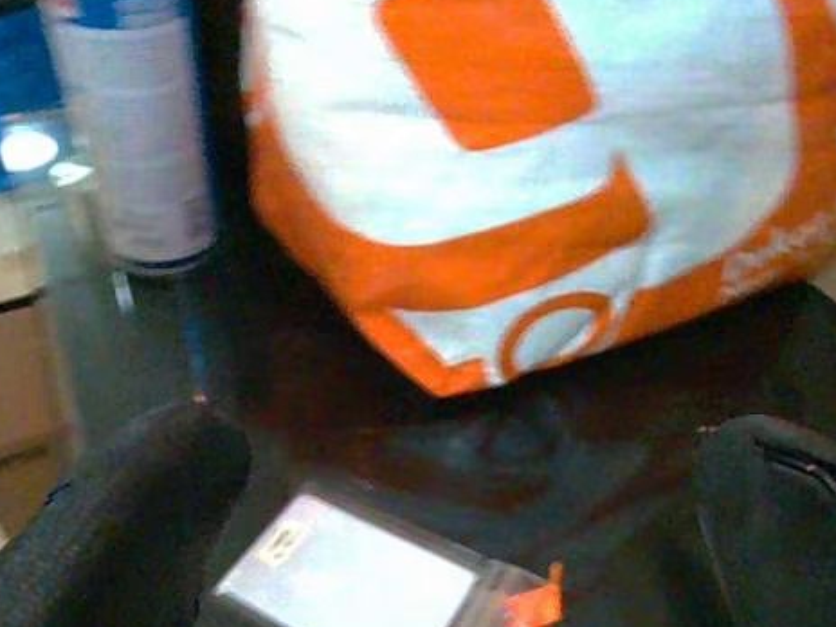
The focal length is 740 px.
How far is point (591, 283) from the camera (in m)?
0.29
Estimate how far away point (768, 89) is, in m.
0.26
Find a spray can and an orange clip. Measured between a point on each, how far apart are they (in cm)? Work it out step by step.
Spray can: at (118, 13), depth ≈ 27.4 cm
Orange clip: at (537, 608), depth ≈ 24.8 cm
Offset in the image plane ≈ 26.4 cm
Depth offset = 27.4 − 24.8 = 2.6 cm
Distance = √(offset in the image plane² + depth offset²) = √(26.4² + 2.6²) = 26.5 cm
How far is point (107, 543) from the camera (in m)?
0.07
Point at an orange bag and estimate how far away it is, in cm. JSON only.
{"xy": [530, 161], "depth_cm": 24.6}
